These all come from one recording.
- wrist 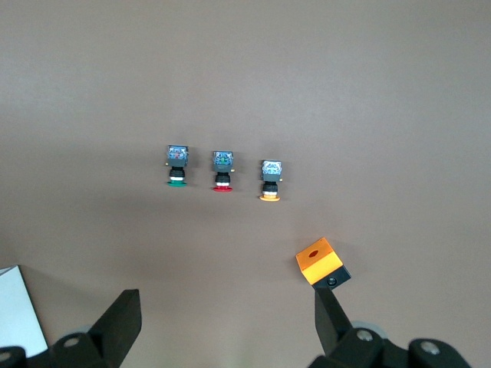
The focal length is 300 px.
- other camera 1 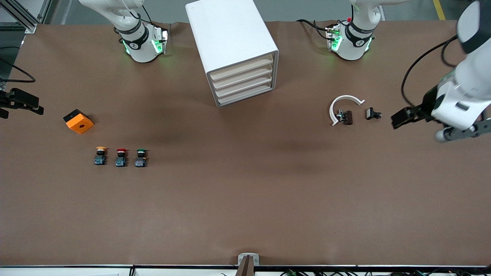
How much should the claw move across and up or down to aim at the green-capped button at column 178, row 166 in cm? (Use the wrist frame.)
12 left, then 5 up
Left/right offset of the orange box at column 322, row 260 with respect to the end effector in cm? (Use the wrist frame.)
15 right
